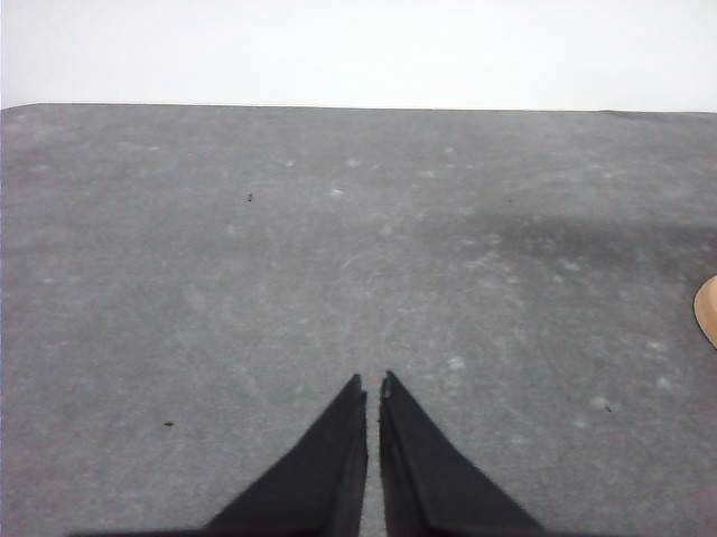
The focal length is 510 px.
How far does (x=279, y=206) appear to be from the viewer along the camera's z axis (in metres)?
0.450

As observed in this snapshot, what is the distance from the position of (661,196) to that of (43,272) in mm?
529

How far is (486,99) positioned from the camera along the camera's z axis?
0.707m

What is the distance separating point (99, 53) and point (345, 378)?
1.946 ft

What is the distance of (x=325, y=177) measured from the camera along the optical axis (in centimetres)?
50.7

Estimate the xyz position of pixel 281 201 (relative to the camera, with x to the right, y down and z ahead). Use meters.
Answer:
(-0.082, -0.059, 0.457)

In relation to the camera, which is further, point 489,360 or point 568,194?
point 568,194

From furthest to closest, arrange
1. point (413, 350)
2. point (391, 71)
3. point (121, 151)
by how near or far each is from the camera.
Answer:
point (391, 71) → point (121, 151) → point (413, 350)

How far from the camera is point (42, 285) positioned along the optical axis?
0.340 meters

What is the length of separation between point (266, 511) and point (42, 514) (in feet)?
0.636

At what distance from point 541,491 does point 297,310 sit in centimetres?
17.5

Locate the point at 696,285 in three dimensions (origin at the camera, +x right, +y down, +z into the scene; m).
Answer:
(0.231, 0.013, 0.366)

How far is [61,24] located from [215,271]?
481 mm

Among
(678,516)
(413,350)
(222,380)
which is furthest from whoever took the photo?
(413,350)

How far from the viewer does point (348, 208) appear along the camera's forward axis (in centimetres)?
45.1

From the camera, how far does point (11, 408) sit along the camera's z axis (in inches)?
10.00

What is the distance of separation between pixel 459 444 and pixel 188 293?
20.1 centimetres

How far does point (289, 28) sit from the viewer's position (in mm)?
643

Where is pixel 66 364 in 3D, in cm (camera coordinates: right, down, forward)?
(-16.8, 5.3, 28.1)

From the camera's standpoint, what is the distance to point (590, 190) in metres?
0.499

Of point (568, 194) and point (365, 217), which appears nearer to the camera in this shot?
point (365, 217)

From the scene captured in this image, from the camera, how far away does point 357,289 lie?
1.144ft
